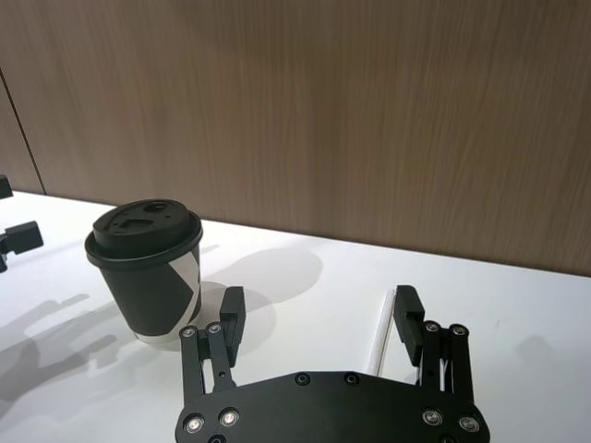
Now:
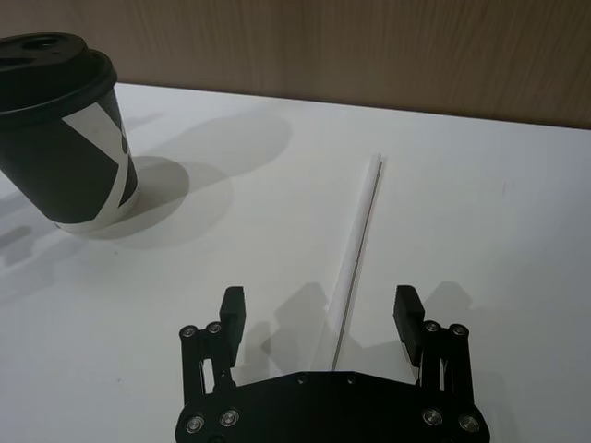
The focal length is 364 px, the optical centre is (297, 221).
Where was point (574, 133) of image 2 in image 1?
[558, 275]
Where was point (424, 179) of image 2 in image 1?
[430, 311]
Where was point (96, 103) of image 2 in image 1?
[190, 252]
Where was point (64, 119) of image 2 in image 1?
[169, 263]
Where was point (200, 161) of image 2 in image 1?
[249, 288]
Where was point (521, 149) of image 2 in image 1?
[512, 287]
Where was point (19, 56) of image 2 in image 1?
[145, 219]
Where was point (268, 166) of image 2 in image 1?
[303, 295]
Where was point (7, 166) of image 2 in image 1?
[121, 292]
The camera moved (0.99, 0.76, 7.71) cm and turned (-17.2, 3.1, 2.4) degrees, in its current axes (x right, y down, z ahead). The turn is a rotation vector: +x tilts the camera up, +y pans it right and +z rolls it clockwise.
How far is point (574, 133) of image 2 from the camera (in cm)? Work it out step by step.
In image 1: (558, 275)
Lens distortion: small
With the camera's turn undone = (558, 275) rotated by (17.2, -3.1, -2.4) degrees = (530, 155)
Shift in x = 530 - 574 = -44 px
Pixels from centre = 530 - 297 = 233 px
Depth = (focal length * move right - pixels from centre * move ahead) / shift = (364 * 0.99 - 233 * 7.71) / (-44) = (360.36 - 1796.43) / (-44) = -1436.07 / (-44) = 32.6 cm
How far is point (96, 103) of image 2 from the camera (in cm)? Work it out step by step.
In image 1: (190, 252)
Lens distortion: small
With the camera's turn undone = (190, 252) rotated by (17.2, -3.1, -2.4) degrees = (165, 146)
Shift in x = 165 - 96 = 69 px
Pixels from centre = 165 - 297 = -132 px
Depth = (focal length * move right - pixels from centre * move ahead) / shift = (364 * 0.99 - (-132) * 7.71) / 69 = (360.36 - (-1017.72)) / 69 = 1378.08 / 69 = 20.0 cm
